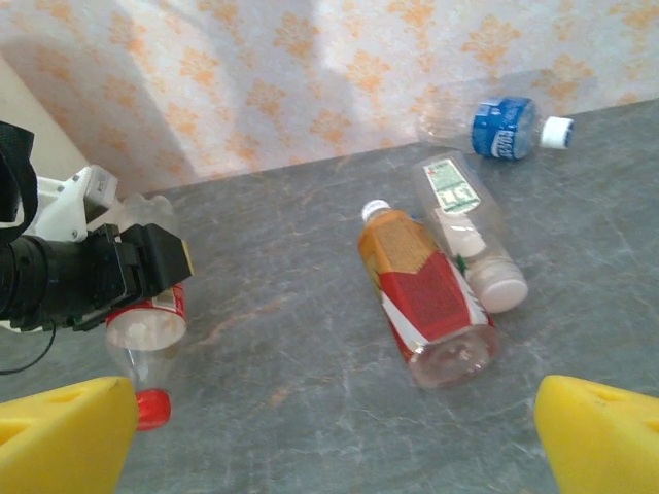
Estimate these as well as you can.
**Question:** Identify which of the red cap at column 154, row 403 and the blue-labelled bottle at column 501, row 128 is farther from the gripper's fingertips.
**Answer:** The blue-labelled bottle.

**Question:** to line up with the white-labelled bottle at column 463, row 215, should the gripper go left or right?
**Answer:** Right.

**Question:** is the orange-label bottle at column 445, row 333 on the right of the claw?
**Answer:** Yes.

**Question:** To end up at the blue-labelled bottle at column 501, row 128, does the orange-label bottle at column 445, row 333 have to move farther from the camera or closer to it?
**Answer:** Farther.

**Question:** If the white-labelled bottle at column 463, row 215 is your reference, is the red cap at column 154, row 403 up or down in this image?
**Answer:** Down.

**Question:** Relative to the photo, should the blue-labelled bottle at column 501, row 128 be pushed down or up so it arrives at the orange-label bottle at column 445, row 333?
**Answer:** Down.

